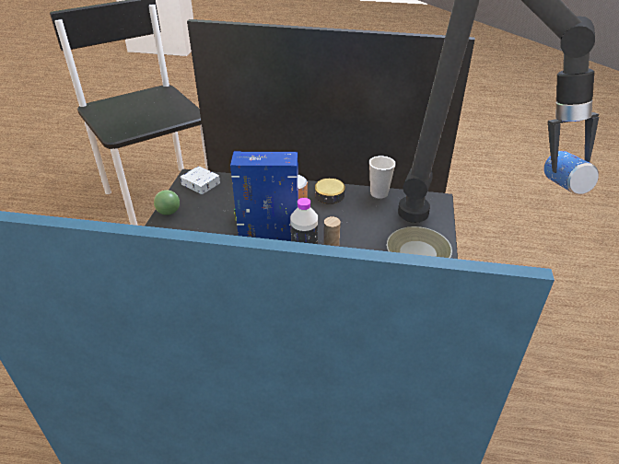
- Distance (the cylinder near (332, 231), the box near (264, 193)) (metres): 0.19
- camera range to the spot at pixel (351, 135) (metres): 1.71
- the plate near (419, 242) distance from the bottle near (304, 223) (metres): 0.31
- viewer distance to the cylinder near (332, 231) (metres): 1.29
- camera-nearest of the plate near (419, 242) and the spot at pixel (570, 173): spot at pixel (570, 173)
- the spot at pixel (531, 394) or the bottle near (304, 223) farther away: spot at pixel (531, 394)
